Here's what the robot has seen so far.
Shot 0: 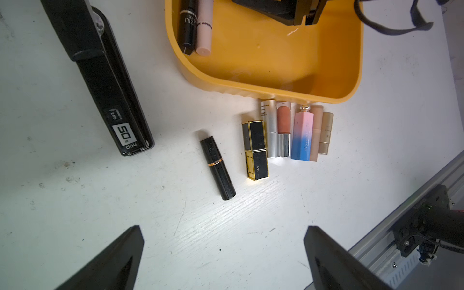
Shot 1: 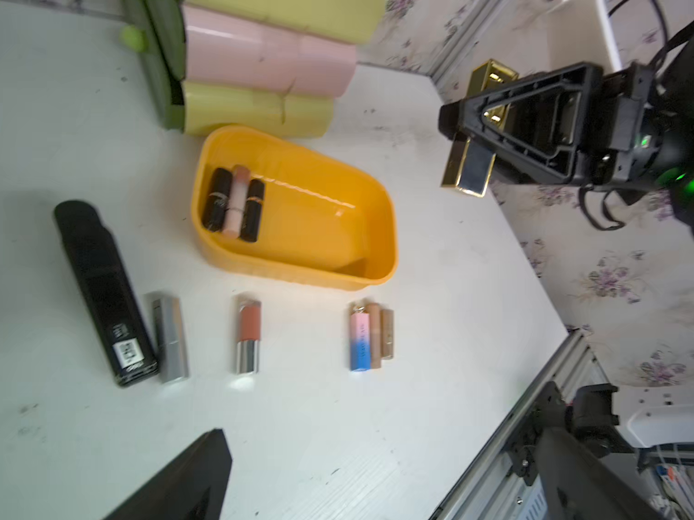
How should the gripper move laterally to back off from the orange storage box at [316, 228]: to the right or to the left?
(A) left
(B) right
(B)
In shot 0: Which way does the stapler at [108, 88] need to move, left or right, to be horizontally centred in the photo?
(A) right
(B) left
(A)
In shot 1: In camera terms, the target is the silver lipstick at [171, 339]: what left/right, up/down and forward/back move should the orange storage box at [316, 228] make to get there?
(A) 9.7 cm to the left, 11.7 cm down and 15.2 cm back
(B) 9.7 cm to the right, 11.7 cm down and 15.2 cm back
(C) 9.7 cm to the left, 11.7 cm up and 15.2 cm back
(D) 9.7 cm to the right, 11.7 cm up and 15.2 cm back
(A)
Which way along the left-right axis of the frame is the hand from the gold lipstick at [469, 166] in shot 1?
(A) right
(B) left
(B)
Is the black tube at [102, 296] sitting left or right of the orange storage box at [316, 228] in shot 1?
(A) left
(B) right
(A)
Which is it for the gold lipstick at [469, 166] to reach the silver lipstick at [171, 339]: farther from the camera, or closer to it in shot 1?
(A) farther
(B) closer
(A)
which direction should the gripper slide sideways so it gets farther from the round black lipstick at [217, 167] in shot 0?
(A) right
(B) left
(A)
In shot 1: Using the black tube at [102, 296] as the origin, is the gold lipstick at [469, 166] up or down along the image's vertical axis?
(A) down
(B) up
(B)
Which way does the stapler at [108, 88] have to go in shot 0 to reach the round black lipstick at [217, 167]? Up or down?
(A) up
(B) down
(B)
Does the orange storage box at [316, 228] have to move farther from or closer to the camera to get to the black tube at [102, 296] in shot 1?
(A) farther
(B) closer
(B)
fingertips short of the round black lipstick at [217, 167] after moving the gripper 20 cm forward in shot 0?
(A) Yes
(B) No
(B)
